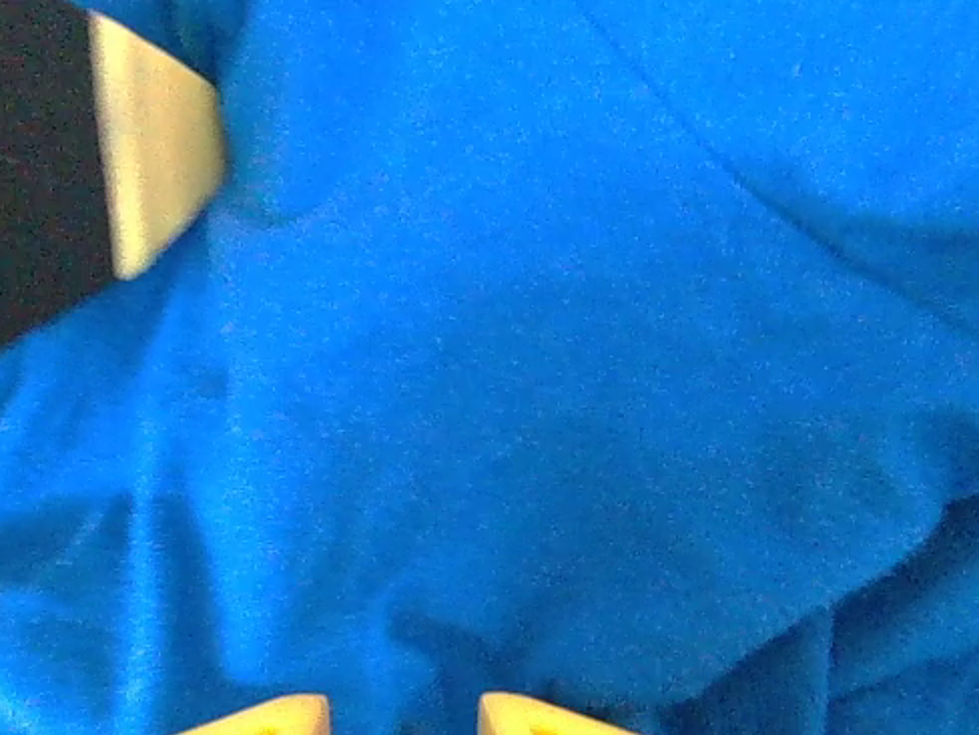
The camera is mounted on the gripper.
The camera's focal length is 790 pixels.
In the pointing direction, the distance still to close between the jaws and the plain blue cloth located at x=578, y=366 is 1.4 in.
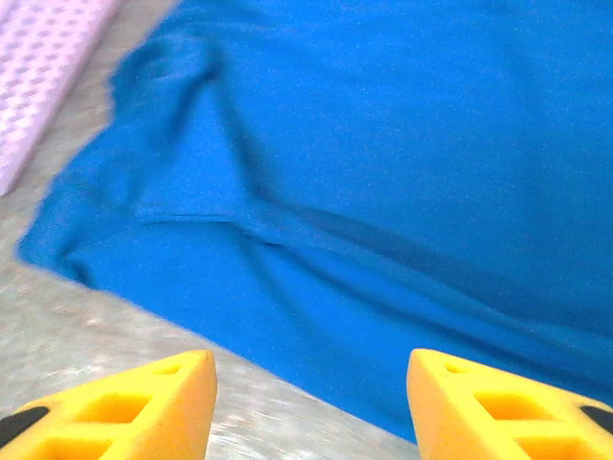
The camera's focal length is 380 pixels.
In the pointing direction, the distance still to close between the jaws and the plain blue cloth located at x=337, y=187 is 6.6 in.
